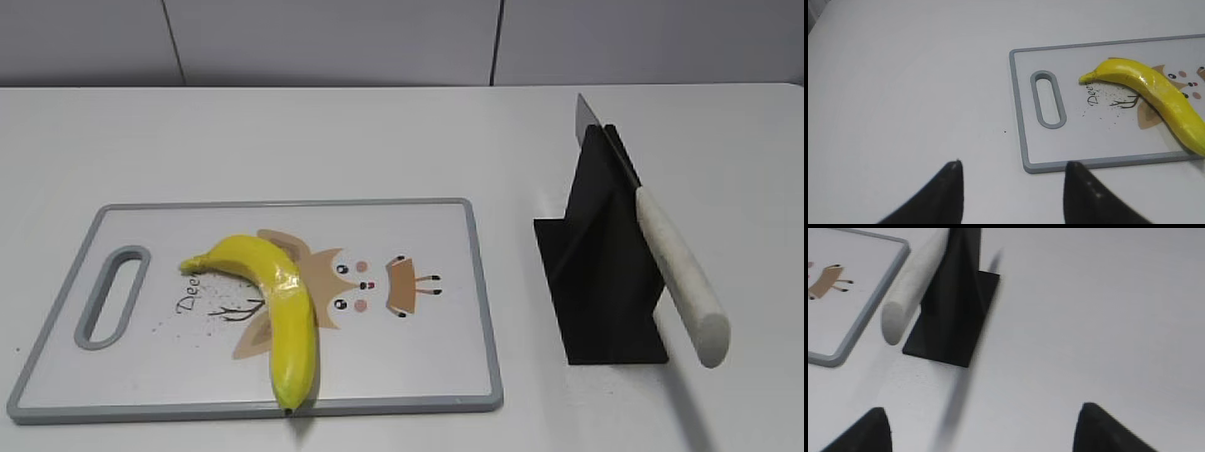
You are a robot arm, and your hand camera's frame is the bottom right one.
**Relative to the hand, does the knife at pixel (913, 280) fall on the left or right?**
left

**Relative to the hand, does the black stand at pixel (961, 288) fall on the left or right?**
left

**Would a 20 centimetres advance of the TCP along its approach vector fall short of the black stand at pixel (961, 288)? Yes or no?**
Yes

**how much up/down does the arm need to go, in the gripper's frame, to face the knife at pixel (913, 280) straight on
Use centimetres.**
0.9 up

